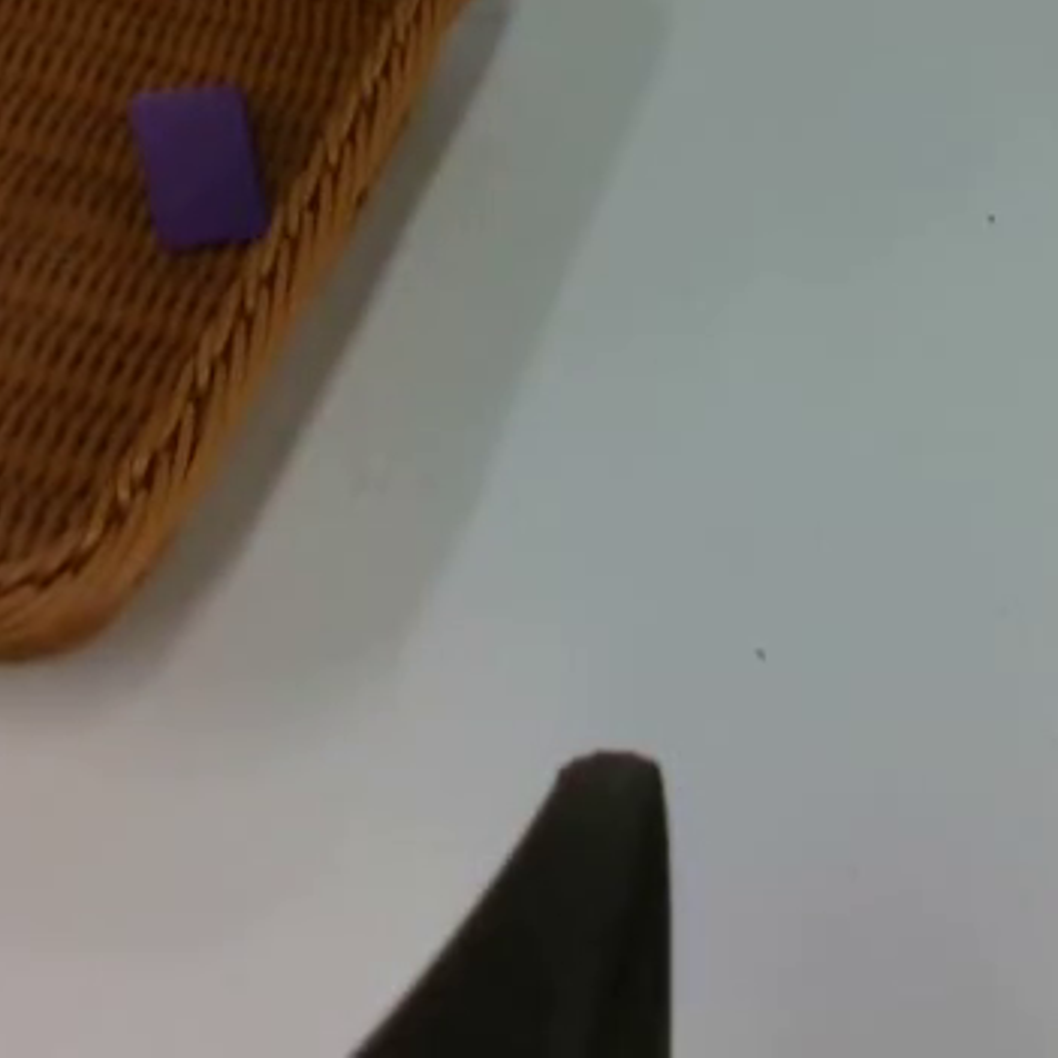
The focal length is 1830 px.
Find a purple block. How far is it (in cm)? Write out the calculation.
Position in the image: (194, 131)
Edge pixels: (183, 90), (217, 246)
Size in pixels = √((217 − 183)² + (246 − 90)²) = 160 px
Real size ≈ 4.3 cm
Depth = focal length × real size / size in pixels = 1830 × 4.3 / 160 = 49.2 cm
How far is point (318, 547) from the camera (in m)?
0.450
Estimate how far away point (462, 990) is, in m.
0.085
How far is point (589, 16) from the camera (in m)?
0.591
